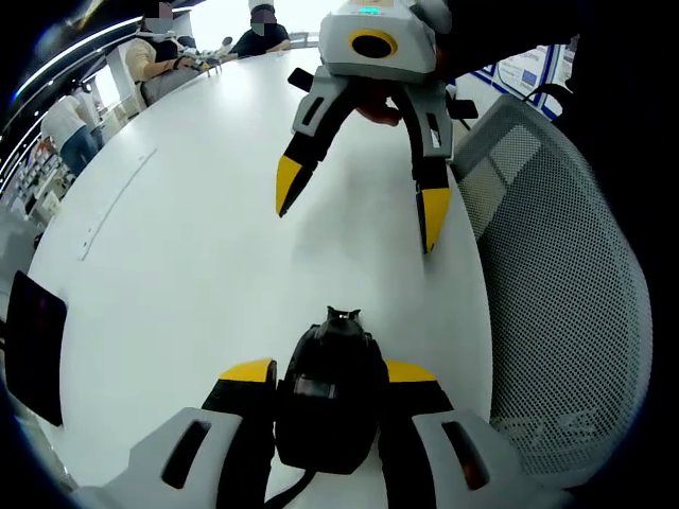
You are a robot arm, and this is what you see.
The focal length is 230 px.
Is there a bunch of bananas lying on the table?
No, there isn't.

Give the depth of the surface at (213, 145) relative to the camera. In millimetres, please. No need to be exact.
317 millimeters

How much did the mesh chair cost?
The photo can't show that.

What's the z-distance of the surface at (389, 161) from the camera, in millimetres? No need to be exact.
286 millimeters

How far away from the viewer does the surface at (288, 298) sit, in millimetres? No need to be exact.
185 millimeters

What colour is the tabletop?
The tabletop is white.

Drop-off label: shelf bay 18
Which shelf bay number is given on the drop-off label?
The label gives shelf bay 18.

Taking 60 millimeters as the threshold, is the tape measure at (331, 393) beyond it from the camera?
yep

